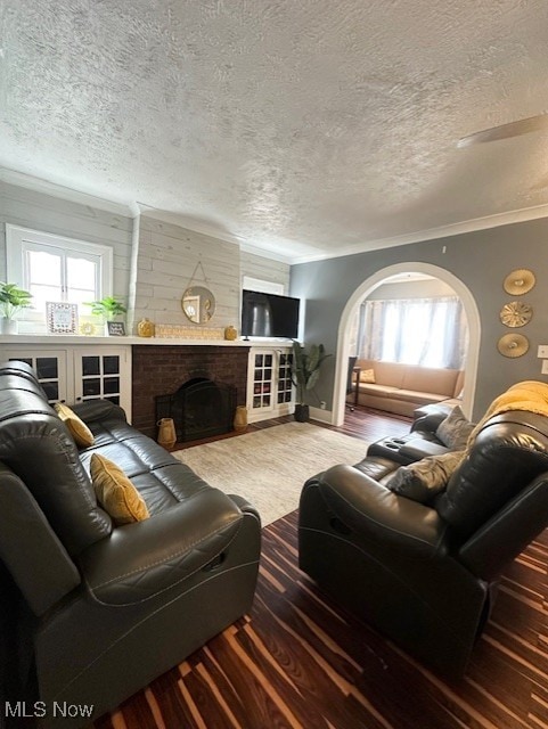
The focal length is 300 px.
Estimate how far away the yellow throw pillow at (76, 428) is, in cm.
194.8
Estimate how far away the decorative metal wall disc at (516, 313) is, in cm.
289.8
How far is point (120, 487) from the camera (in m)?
1.11
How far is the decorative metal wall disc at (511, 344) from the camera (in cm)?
292.4
